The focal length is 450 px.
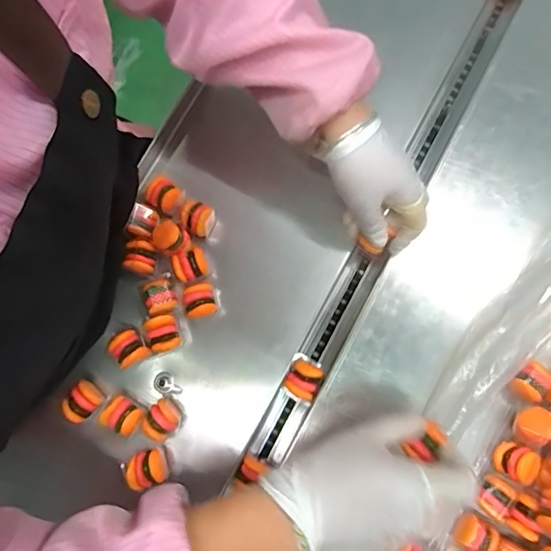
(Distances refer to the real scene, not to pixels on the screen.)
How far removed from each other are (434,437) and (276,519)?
13.1 centimetres

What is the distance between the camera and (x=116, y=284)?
45.7 centimetres

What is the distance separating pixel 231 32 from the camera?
0.345 meters

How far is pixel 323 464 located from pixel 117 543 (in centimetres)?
13.6

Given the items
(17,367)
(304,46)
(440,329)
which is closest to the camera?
(17,367)

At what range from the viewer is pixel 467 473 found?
0.297 meters

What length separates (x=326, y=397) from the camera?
43.4 cm

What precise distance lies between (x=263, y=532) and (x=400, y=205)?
0.276m

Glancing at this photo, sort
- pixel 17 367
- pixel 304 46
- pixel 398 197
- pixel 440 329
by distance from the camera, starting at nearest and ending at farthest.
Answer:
pixel 17 367 → pixel 304 46 → pixel 398 197 → pixel 440 329

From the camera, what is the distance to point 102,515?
0.304 meters

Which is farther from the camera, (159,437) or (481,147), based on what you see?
(481,147)

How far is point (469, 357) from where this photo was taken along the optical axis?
0.397 metres

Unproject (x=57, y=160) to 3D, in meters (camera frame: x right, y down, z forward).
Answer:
(-0.119, -0.063, 0.249)

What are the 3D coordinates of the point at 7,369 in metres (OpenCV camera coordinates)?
(-0.149, 0.052, 0.252)

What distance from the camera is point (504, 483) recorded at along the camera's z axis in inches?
15.44

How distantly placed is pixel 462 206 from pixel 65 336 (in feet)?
1.241

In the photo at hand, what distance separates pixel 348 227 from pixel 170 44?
22.3 cm

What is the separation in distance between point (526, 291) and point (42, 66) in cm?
42.0

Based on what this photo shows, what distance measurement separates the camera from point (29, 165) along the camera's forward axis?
0.235 metres

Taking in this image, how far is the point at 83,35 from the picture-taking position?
0.265 metres

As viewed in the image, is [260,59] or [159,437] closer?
[260,59]

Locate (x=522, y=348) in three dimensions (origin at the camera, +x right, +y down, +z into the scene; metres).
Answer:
(0.220, 0.065, 0.404)
